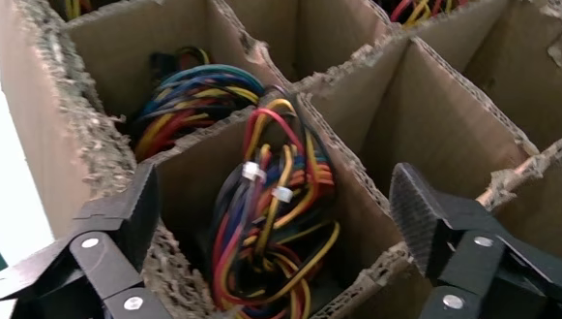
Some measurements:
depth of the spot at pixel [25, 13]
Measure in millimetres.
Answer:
The estimated depth of the spot at pixel [25, 13] from the camera is 202 mm.
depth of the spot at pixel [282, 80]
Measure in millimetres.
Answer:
The estimated depth of the spot at pixel [282, 80] from the camera is 215 mm.
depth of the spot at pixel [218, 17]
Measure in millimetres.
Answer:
The estimated depth of the spot at pixel [218, 17] from the camera is 242 mm.
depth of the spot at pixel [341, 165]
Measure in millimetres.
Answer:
The estimated depth of the spot at pixel [341, 165] from the camera is 202 mm.
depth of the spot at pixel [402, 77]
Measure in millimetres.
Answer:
The estimated depth of the spot at pixel [402, 77] from the camera is 247 mm.
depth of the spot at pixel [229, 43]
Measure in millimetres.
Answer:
The estimated depth of the spot at pixel [229, 43] from the camera is 241 mm.
